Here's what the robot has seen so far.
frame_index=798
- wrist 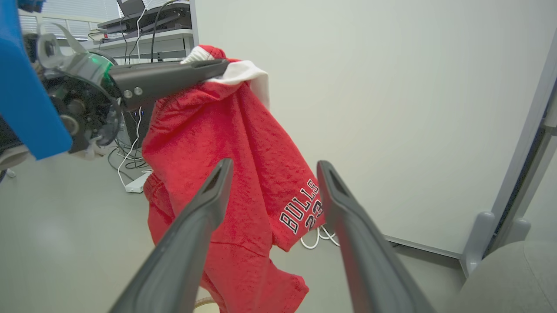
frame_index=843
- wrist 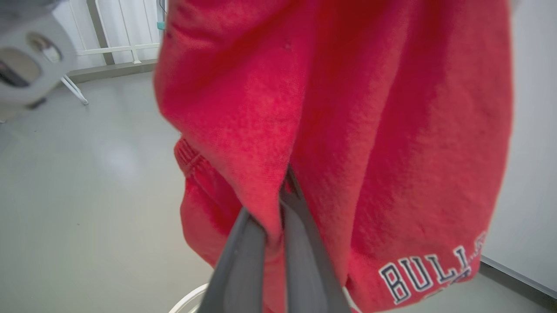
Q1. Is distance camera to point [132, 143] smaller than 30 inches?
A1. no

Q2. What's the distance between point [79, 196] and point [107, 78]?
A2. about 75.5 inches

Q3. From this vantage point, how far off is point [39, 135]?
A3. about 41.2 inches

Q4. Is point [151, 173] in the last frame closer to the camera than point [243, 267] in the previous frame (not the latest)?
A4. no

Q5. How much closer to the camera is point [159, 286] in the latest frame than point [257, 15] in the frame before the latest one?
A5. 5.1 inches

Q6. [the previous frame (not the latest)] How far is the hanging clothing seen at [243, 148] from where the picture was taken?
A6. about 6.9 inches

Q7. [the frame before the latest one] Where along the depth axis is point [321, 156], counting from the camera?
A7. about 28.5 inches

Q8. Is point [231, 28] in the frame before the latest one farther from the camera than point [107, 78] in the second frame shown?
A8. no

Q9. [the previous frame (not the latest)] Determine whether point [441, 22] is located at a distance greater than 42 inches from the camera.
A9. no

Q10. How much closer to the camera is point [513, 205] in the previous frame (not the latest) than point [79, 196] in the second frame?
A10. 9.9 inches

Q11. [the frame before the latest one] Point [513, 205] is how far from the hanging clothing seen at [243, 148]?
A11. about 30.2 inches

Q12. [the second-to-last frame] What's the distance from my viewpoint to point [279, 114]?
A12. about 29.1 inches

